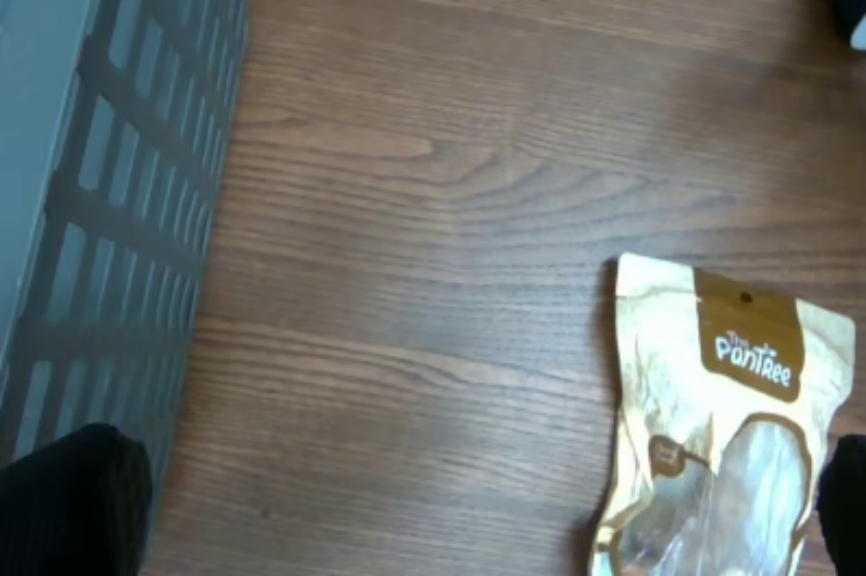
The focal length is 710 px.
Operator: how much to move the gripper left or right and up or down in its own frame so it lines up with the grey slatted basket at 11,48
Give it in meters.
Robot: To center the grey slatted basket at 11,48 on the tool axis, the gripper moves 0.104 m to the left and 0.037 m up.
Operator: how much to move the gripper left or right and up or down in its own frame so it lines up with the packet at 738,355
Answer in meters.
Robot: Aligning the claw with the packet at 738,355 in the gripper's frame takes 0.138 m to the right and 0.158 m down.
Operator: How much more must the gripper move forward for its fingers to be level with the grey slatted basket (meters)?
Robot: 0.086 m in the pointing direction.
